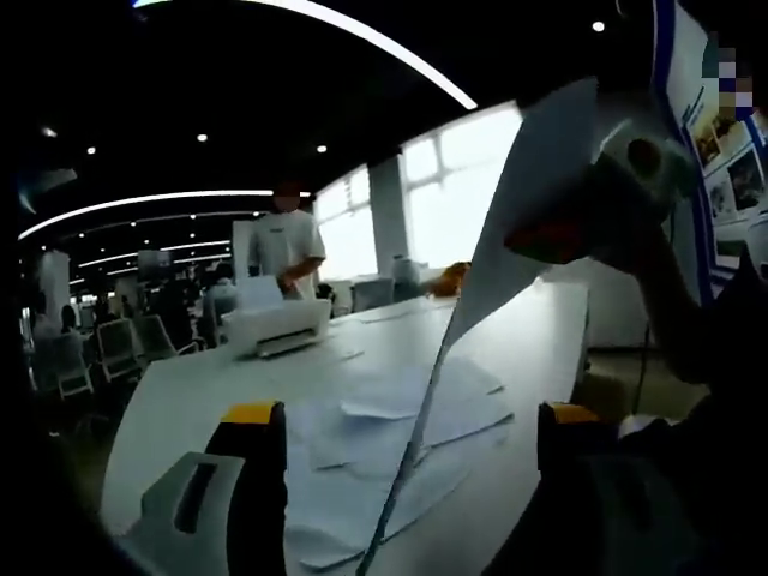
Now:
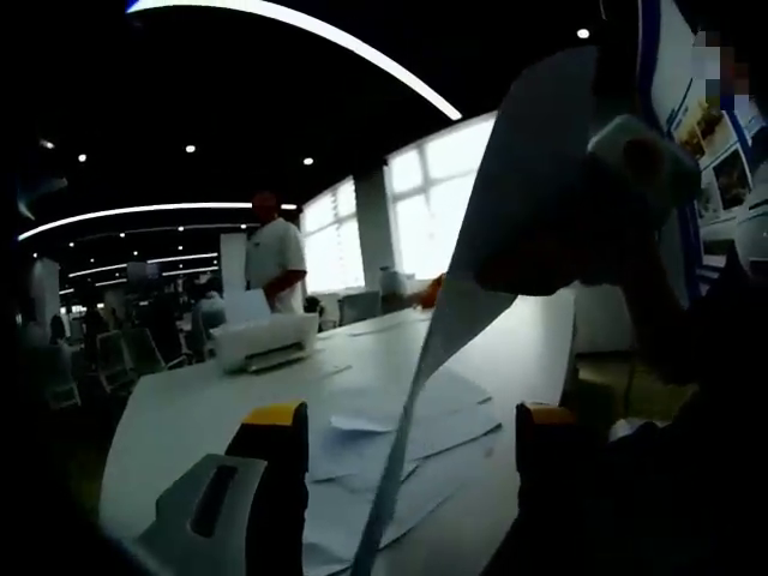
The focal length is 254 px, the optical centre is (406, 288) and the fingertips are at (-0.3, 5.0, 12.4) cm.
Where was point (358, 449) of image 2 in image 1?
[367, 436]
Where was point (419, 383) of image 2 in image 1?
[437, 365]
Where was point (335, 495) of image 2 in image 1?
[343, 482]
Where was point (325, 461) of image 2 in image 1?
[334, 447]
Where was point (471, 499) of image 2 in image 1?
[480, 490]
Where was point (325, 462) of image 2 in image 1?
[334, 449]
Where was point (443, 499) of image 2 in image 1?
[452, 488]
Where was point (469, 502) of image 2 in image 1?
[479, 492]
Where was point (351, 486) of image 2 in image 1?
[360, 473]
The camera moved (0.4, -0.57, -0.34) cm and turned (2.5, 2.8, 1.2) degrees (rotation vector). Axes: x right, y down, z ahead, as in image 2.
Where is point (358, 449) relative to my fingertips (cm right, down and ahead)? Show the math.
In image 1: (367, 436)
Lens distortion: too large to triangulate
Estimated depth: about 30.8 cm
Right of the camera: about -7.0 cm
Down from the camera: about 23.3 cm
From the fingertips = (right, down, depth) - fingertips = (-7.0, 23.3, 30.8) - (-0.3, 5.0, 12.4) = (-6.7, 18.3, 18.4) cm
Between the fingers? no
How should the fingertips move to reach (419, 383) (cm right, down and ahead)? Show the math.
In image 1: (437, 365)
Lens distortion: small
With the camera's turn undone = (437, 365) rotated by (-2.5, -2.8, -1.2) degrees = (427, 376)
Disparity in x = 427 - 419 = 8 px, too small to triangulate
Estimated depth: about 13.9 cm
Right of the camera: about 0.7 cm
Down from the camera: about 5.5 cm
From the fingertips = (right, down, depth) - fingertips = (0.7, 5.5, 13.9) - (-0.3, 5.0, 12.4) = (1.0, 0.5, 1.5) cm
Between the fingers? maybe
